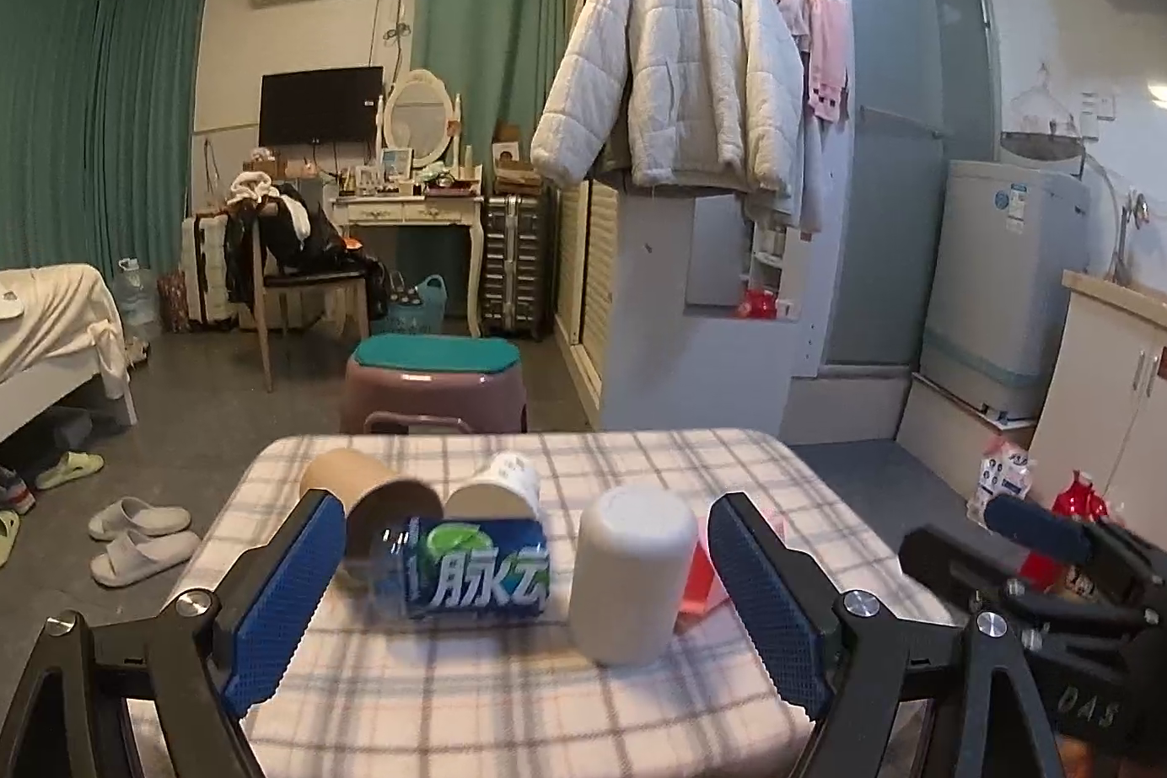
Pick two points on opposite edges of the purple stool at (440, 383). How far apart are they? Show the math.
True size ≈ 32.3 cm
Opposite edges: (344, 383), (523, 383)
Size in the image = 523 - 344 = 179 px
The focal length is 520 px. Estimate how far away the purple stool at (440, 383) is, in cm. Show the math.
Depth = focal length · true size / size in the image = 520 · 32.3 / 179 = 93.8 cm
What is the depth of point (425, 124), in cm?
253.8
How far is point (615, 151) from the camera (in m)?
1.113
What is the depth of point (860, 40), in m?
1.165
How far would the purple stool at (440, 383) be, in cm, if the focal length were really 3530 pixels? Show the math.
Depth = focal length · true size / size in the image = 3530 · 32.3 / 179 = 637.0 cm
